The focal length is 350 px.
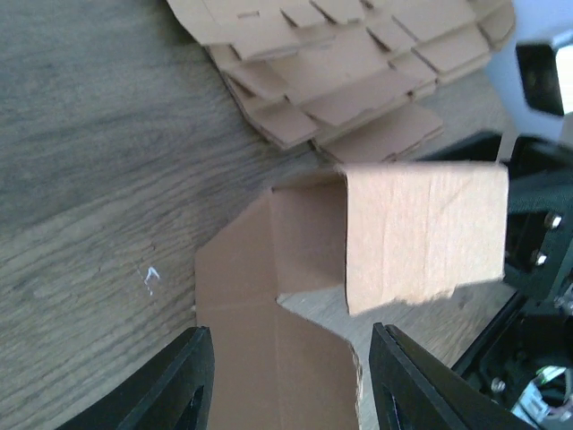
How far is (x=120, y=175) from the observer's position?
307 mm

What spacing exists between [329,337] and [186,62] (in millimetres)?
336

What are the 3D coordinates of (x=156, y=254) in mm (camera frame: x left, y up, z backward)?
(116, -32, -303)

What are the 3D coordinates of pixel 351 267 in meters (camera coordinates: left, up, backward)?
(-0.021, -0.017, -0.119)

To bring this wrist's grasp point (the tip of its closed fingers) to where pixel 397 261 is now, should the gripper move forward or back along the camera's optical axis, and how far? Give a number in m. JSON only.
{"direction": "forward", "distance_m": 0.032}

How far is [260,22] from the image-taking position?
0.397 meters

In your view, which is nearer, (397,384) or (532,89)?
(397,384)

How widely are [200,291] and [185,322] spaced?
0.035 metres

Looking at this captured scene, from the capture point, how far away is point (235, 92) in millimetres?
366

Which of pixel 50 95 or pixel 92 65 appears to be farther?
pixel 92 65

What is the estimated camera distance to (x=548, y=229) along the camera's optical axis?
0.167 meters

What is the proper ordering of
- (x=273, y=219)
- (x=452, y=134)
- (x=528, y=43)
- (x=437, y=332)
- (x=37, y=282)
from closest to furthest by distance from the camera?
(x=273, y=219)
(x=528, y=43)
(x=37, y=282)
(x=437, y=332)
(x=452, y=134)

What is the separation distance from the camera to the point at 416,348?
2.91 inches

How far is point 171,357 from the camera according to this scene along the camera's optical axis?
2.81 inches

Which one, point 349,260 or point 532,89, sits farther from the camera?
point 532,89

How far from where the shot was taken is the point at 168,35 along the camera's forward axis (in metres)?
0.362

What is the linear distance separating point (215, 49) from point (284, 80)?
78 millimetres

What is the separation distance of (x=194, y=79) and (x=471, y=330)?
43.8cm

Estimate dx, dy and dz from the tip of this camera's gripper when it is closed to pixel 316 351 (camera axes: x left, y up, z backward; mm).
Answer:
(-9, -15, -36)

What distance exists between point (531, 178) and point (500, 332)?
352 millimetres

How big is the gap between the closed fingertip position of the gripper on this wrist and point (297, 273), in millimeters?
55

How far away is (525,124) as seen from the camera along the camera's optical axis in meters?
0.611

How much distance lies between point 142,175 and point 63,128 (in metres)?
0.074

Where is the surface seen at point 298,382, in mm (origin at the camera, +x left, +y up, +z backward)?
(-3, -67, -142)

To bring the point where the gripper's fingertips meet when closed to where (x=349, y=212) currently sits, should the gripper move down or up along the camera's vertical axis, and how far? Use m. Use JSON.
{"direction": "up", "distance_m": 0.036}

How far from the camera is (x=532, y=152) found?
206 millimetres

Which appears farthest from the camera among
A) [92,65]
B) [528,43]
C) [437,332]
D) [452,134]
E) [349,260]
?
[452,134]
